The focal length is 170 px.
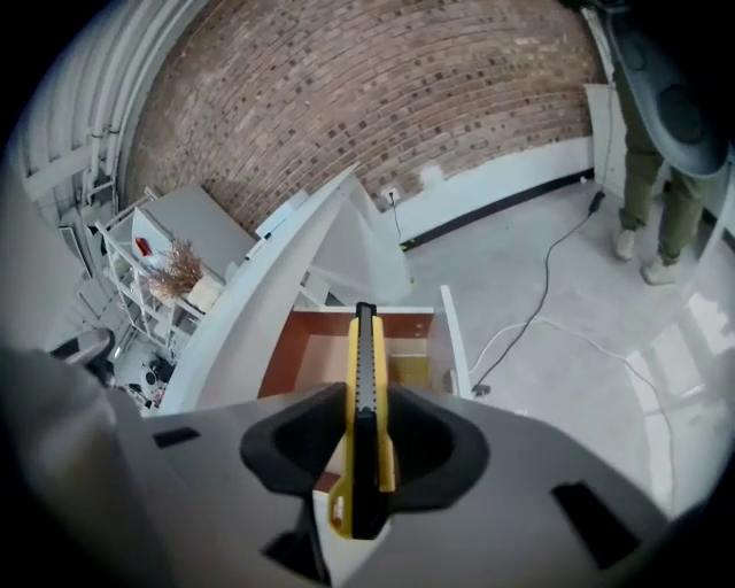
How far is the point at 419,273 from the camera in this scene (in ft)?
3.734

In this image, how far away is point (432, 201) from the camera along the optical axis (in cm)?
109.7

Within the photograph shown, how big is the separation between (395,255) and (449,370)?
0.910 metres

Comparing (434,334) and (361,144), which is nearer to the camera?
(434,334)

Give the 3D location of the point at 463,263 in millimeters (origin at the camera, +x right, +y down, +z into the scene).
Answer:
(581, -206, 982)

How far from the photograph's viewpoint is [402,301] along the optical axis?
3.546ft

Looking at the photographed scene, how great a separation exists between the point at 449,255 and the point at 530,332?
2.240 ft

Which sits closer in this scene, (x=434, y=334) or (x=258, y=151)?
(x=434, y=334)

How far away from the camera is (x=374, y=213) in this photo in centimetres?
93.5

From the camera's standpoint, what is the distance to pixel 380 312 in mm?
316

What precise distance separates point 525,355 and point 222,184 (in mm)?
2121

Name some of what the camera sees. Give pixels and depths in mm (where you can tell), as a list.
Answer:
- knife (363,346)
- drawer (301,357): 353 mm

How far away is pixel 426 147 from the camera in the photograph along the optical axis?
0.844 meters

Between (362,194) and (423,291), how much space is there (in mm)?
652

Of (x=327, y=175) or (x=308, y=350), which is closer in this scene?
(x=308, y=350)

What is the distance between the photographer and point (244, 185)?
1.003 meters

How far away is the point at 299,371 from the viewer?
340mm

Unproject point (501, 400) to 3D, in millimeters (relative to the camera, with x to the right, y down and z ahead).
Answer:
(491, 382, 496)
